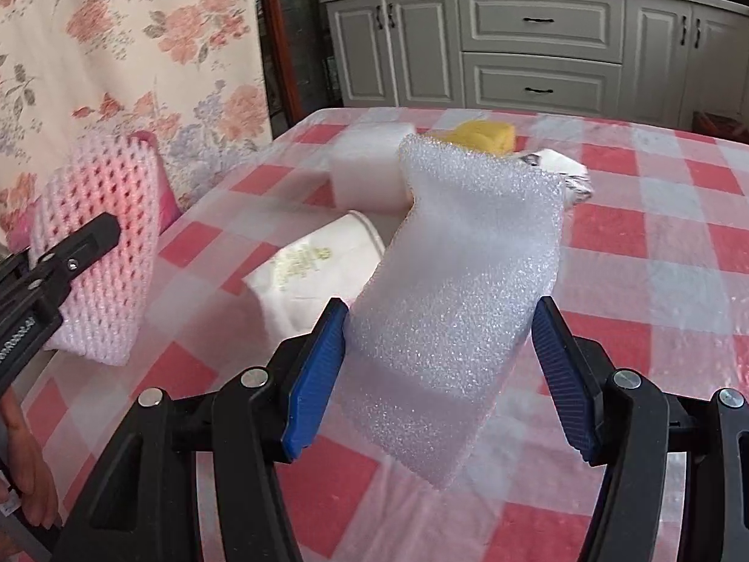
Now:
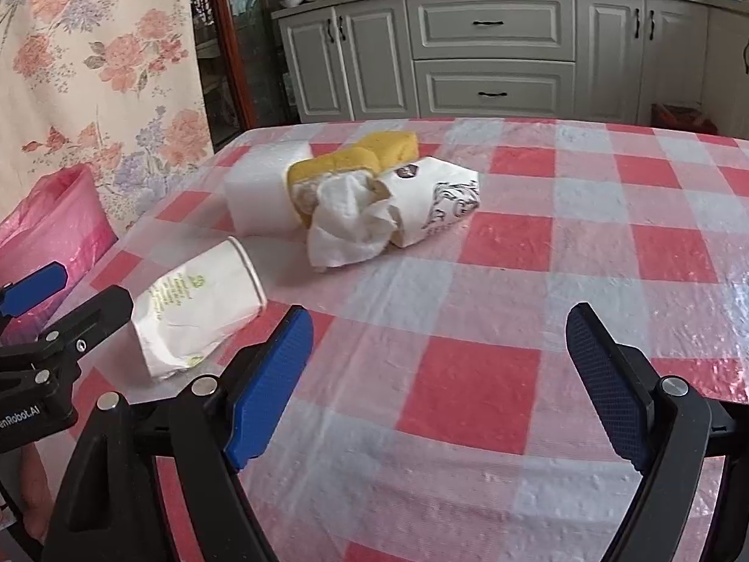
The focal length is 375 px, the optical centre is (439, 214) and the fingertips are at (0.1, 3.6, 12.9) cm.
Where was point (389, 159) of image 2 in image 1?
[492, 147]
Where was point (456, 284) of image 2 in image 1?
[573, 265]
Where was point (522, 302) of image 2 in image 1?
[629, 284]
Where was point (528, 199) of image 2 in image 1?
[619, 194]
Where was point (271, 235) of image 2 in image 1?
[377, 211]
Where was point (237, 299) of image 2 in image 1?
[364, 273]
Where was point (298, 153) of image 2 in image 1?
[407, 134]
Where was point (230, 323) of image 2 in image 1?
[354, 296]
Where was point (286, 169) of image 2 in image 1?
[397, 148]
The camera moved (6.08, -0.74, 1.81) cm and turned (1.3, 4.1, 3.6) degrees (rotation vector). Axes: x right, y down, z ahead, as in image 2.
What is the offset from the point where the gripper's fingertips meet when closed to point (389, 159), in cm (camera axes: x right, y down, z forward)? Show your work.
Match in image 1: (492, 147)
Lens distortion: small
Without the rotation = (492, 147) rotated by (-1.3, -4.1, -3.6) degrees = (461, 154)
Disparity in x = 461 - 389 = 72 px
Pixels from centre = 461 - 439 = 22 px
Depth = (focal length × move right - pixels from centre × move ahead) / disparity = (375 × 6.08 - 22 × 1.81) / 72 = (2280 - 39.82) / 72 = 2240.18 / 72 = 31.1 cm
Right of the camera = (x - centre x) × depth / focal length = (389 - 439) × 31.1 / 375 = -4.1 cm
Down from the camera = (y - centre y) × depth / focal length = (159 - 214) × 31.1 / 375 = -4.6 cm
From the fingertips = (right, down, depth) - fingertips = (-4.1, -4.6, 31.1) - (0.1, 3.6, 12.9) = (-4.2, -8.2, 18.2) cm
Between the fingers? no
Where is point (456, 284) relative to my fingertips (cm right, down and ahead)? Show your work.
Match in image 1: (573, 265)
Lens distortion: too large to triangulate
Depth ≈ 21.7 cm
Right of the camera = (x - centre x) × depth / focal length = (456 - 439) × 21.7 / 375 = 1.0 cm
Down from the camera = (y - centre y) × depth / focal length = (284 - 214) × 21.7 / 375 = 4.1 cm
From the fingertips = (right, down, depth) - fingertips = (1.0, 4.1, 21.7) - (0.1, 3.6, 12.9) = (0.9, 0.5, 8.8) cm
Between the fingers? no
